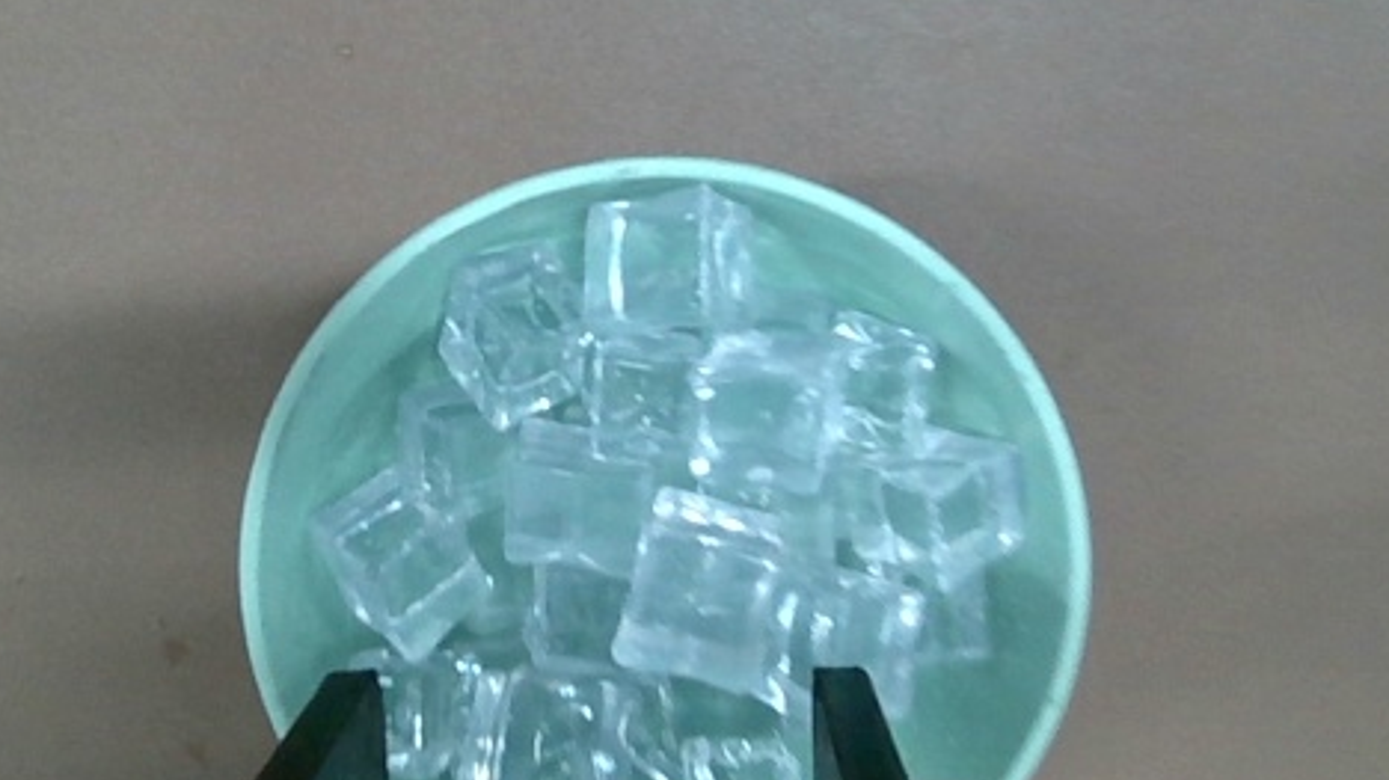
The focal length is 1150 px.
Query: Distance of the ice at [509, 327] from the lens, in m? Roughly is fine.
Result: Roughly 0.19 m.
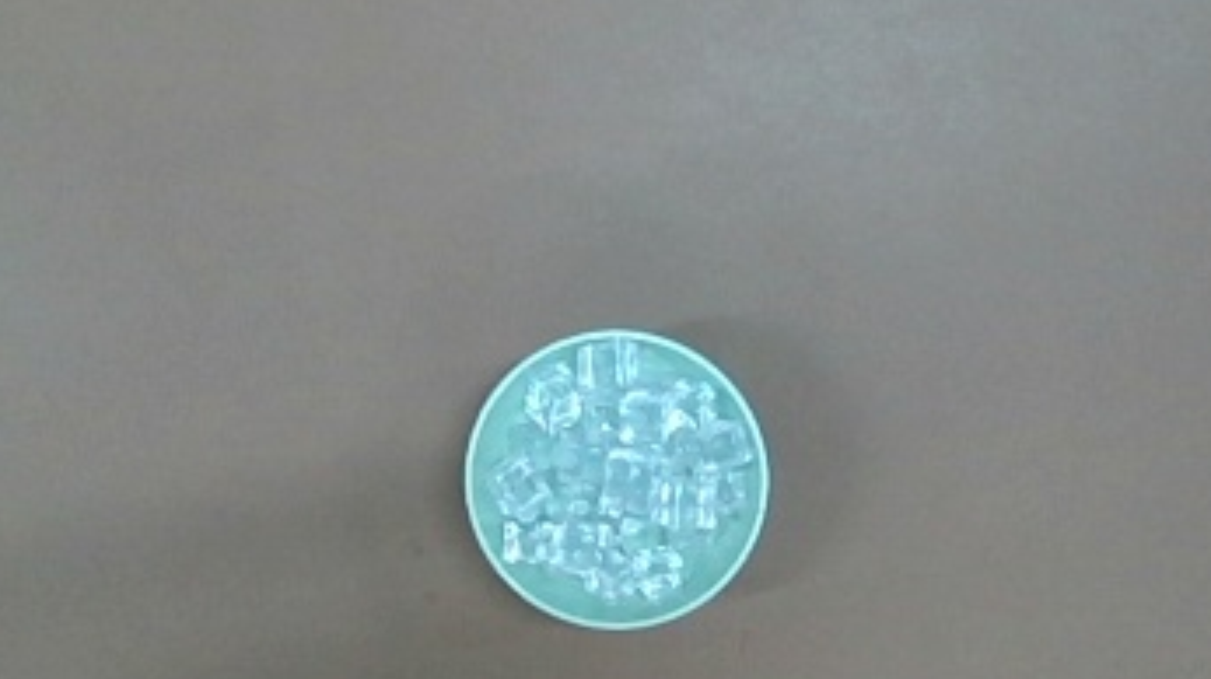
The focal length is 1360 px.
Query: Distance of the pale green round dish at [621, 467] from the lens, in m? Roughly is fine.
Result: Roughly 0.61 m.
